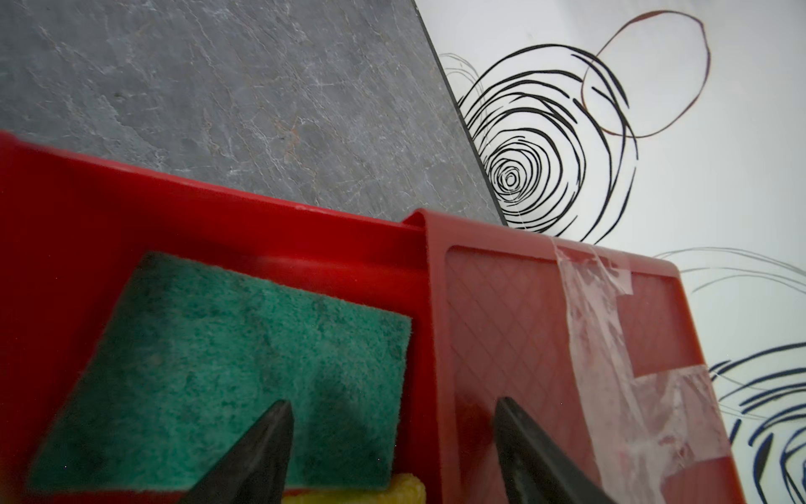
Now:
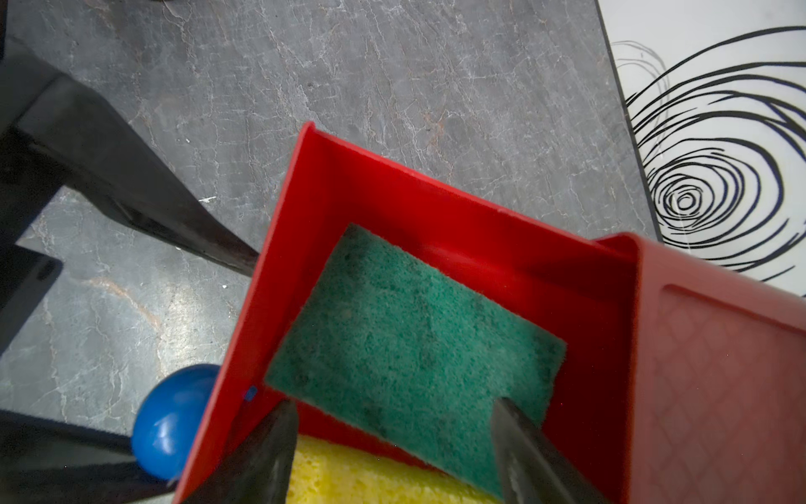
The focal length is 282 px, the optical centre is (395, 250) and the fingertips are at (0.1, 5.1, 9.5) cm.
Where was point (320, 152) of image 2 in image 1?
[38, 169]
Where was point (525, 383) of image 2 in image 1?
[380, 367]
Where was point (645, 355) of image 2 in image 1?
[439, 311]
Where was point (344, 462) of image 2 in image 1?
out of view
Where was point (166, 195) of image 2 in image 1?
out of view
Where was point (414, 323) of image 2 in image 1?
[249, 345]
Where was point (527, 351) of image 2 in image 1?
[376, 336]
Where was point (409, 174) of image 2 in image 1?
[180, 183]
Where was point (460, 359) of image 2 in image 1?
[309, 366]
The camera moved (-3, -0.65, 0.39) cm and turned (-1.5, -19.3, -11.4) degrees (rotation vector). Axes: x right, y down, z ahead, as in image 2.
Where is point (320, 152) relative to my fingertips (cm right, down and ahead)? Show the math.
Match in image 1: (38, 169)
Lens distortion: small
With the camera's turn undone = (38, 169) rotated by (1.5, 19.3, 11.4) degrees = (230, 139)
Shift in x = 230 − 320 = -90 px
Pixels from centre = 230 − 395 = -165 px
Depth = (focal length × move right − pixels from centre × move ahead) ÷ shift = (282 × (-3) − (-165) × 0.39) ÷ (-90) = (-846 − (-64.35)) ÷ (-90) = -781.65 ÷ (-90) = 8.7 cm
Right of the camera ≈ -2.3 cm
Down from the camera ≈ -2.8 cm
From the fingertips = (right, down, depth) − fingertips = (-2.3, -2.8, 8.7) − (0.1, 5.1, 9.5) = (-2.4, -7.9, -0.8) cm
Between the fingers? no
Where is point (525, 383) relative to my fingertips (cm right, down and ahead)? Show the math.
Match in image 1: (380, 367)
Lens distortion: small
With the camera's turn undone = (380, 367) rotated by (1.5, 19.3, 11.4) degrees = (453, 366)
Shift in x = 453 − 525 = -72 px
Pixels from centre = 453 − 395 = 58 px
Depth = (focal length × move right − pixels from centre × move ahead) ÷ shift = (282 × (-3) − 58 × 0.39) ÷ (-72) = (-846 − 22.62) ÷ (-72) = -868.62 ÷ (-72) = 12.1 cm
Right of the camera ≈ 5.6 cm
Down from the camera ≈ 5.3 cm
From the fingertips = (right, down, depth) − fingertips = (5.6, 5.3, 12.1) − (0.1, 5.1, 9.5) = (5.5, 0.2, 2.6) cm
Between the fingers? no
